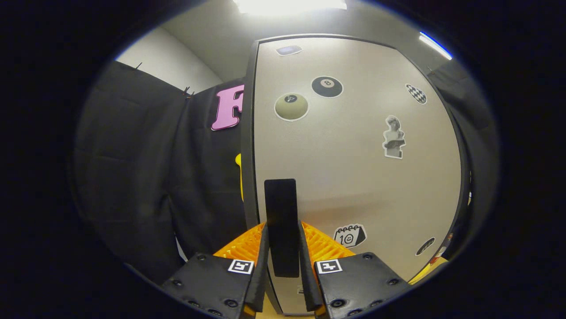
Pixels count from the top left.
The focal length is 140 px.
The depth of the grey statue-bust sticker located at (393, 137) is 14.2 cm.
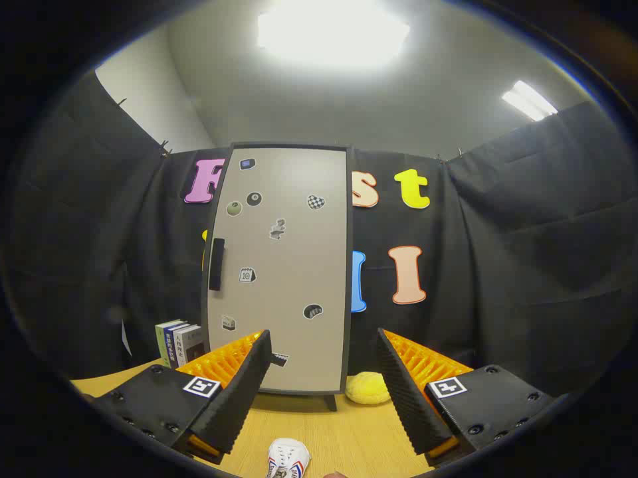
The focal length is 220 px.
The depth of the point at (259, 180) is 54.7 cm.
